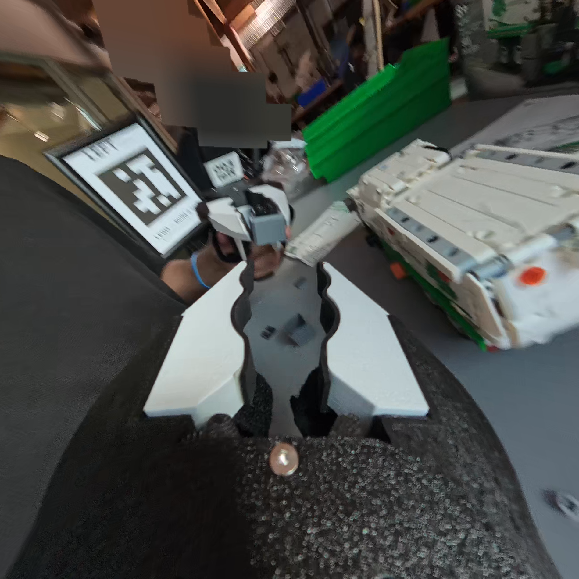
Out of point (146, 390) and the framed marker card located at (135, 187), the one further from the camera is the framed marker card located at (135, 187).
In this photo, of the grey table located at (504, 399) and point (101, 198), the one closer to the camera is the grey table located at (504, 399).
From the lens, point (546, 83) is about thirty-two centimetres away.
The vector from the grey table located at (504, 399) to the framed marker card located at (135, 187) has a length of seventy-five centimetres.
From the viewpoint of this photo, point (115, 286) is twenty-nine centimetres away.
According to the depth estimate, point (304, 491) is five centimetres from the camera.
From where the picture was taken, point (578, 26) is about twenty-six centimetres away.
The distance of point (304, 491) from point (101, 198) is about seventy-one centimetres.
